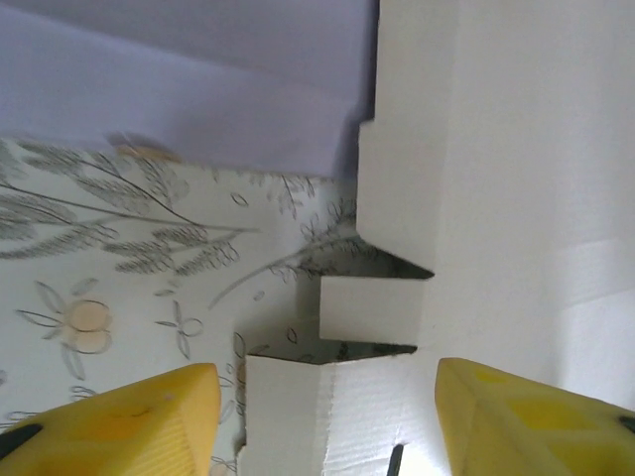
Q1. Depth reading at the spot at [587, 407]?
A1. 6.6 cm, roughly.

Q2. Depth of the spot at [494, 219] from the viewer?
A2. I'd say 13.3 cm.

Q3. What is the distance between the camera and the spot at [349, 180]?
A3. Roughly 13.3 cm.

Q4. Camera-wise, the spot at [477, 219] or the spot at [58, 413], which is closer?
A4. The spot at [58, 413] is nearer.

